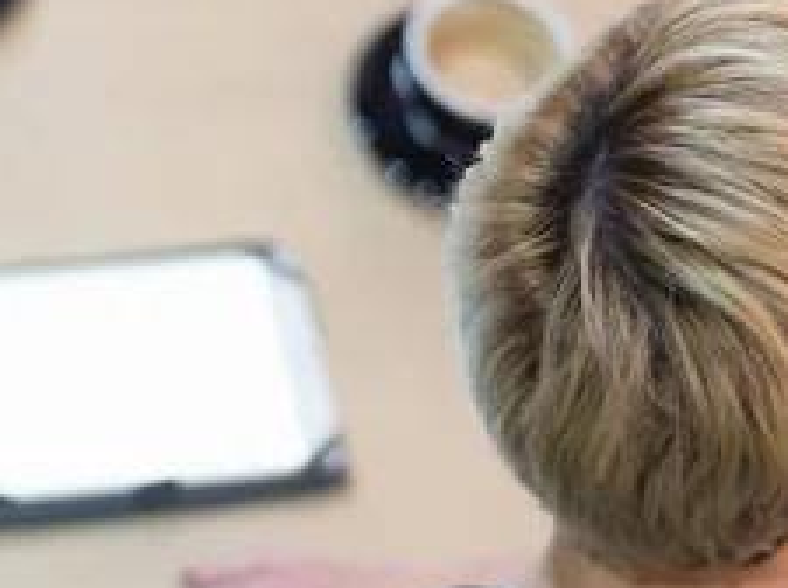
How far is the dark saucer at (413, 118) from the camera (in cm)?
102.8
